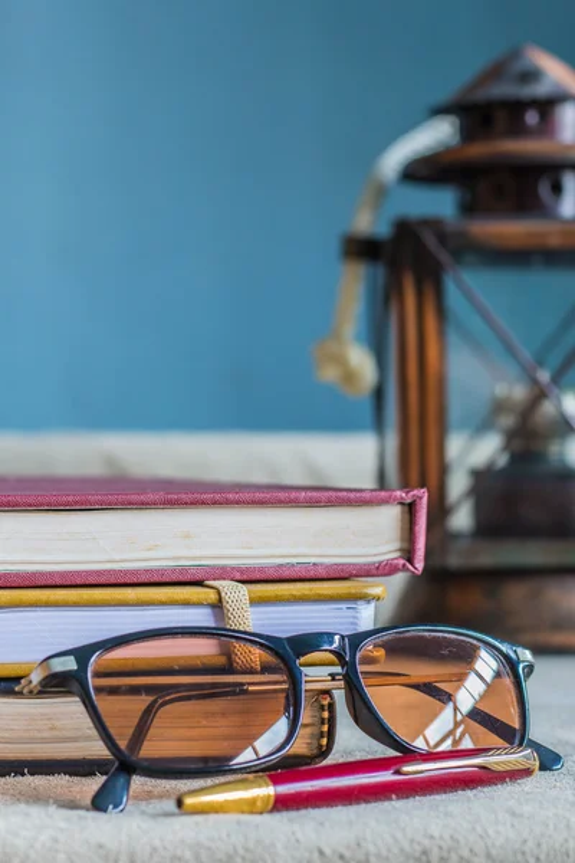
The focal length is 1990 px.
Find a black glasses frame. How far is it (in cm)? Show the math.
Pixel: (286, 655)
Opposite edges: (28, 693), (532, 672)
Size in the image = √((532 - 28)² + (693 - 672)²) = 504 px
Actual size ≈ 13.4 cm
Distance = focal length · actual size / size in the image = 1990 · 13.4 / 504 = 52.9 cm
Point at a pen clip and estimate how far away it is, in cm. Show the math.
Pixel: (479, 761)
Opposite edges: (397, 771), (538, 758)
Size in the image = √((538 - 397)² + (771 - 758)²) = 142 px
Actual size ≈ 3.8 cm
Distance = focal length · actual size / size in the image = 1990 · 3.8 / 142 = 53.3 cm
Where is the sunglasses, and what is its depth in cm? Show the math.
Pixel: (268, 695)
Opposite edges: (22, 691), (522, 686)
Size in the image = √((522 - 22)² + (691 - 686)²) = 500 px
Actual size ≈ 13.4 cm
Distance = focal length · actual size / size in the image = 1990 · 13.4 / 500 = 53.3 cm
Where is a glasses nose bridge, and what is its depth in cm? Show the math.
Pixel: (321, 646)
Opposite edges: (289, 642), (348, 649)
Size in the image = √((348 - 289)² + (649 - 642)²) = 59 px
Actual size ≈ 1.6 cm
Distance = focal length · actual size / size in the image = 1990 · 1.6 / 59 = 54.0 cm
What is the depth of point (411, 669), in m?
0.56
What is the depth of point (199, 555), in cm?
55.1
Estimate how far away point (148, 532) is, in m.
0.55
